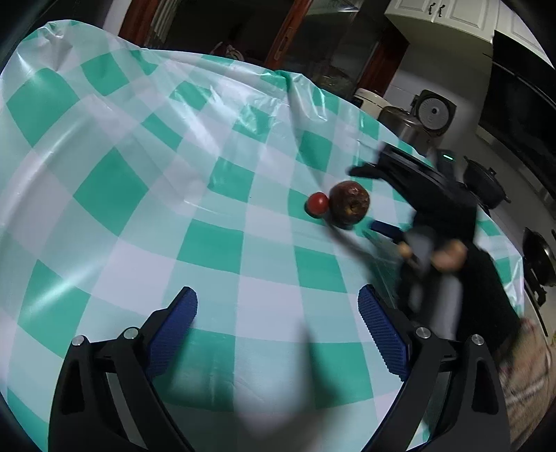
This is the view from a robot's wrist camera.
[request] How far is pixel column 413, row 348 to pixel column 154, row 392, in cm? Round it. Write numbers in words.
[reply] Nine centimetres
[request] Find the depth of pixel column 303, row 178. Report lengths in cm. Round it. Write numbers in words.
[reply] Thirty-two centimetres
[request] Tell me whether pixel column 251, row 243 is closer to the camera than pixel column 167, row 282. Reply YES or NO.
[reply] NO
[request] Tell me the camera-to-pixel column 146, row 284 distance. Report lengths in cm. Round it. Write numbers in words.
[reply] Thirteen centimetres
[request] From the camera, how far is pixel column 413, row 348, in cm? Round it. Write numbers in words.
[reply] Six centimetres
